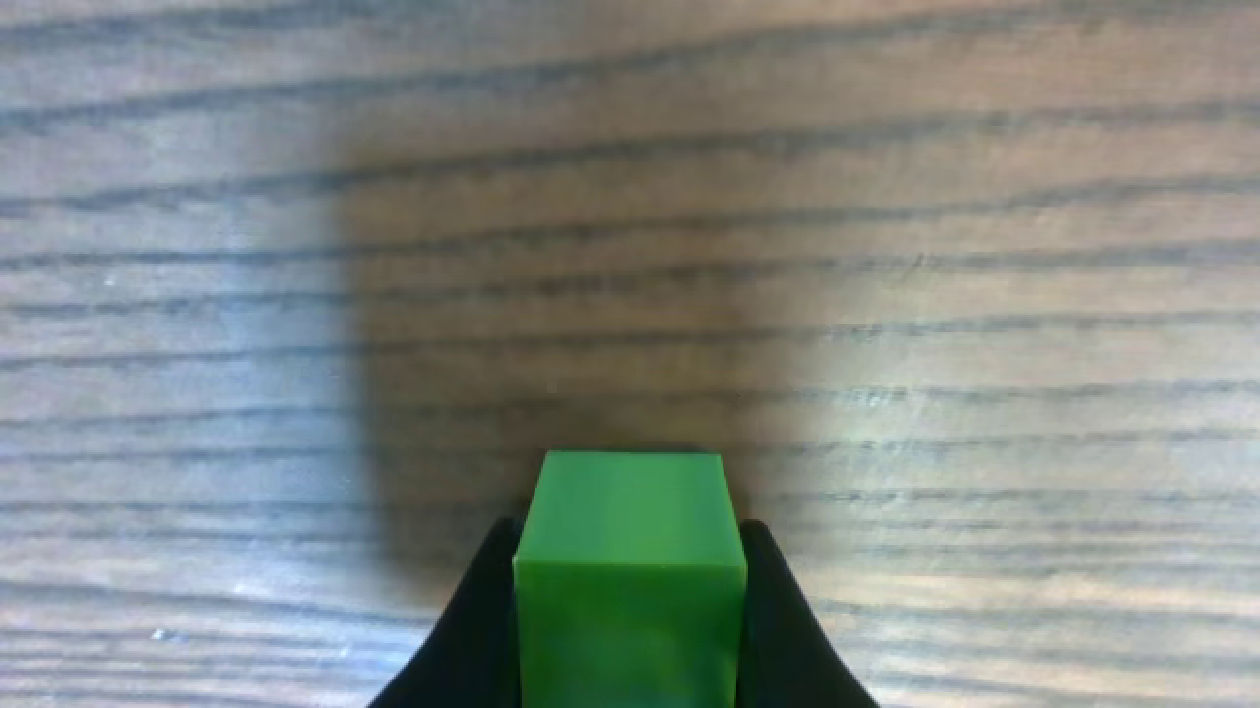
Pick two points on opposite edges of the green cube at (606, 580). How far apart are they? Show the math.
Physical size ≈ 2.6 cm
Endpoints: (516, 580), (745, 580)
Apparent size = 745 − 516 = 229 px
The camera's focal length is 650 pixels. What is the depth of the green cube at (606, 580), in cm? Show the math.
Depth = focal length × physical size ÷ apparent size = 650 × 2.6 ÷ 229 = 7.4 cm
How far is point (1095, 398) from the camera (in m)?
0.092
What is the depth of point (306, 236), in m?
0.086
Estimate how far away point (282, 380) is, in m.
0.093
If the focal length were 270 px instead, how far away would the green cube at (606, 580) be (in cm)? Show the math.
Depth = focal length × physical size ÷ apparent size = 270 × 2.6 ÷ 229 = 3.1 cm
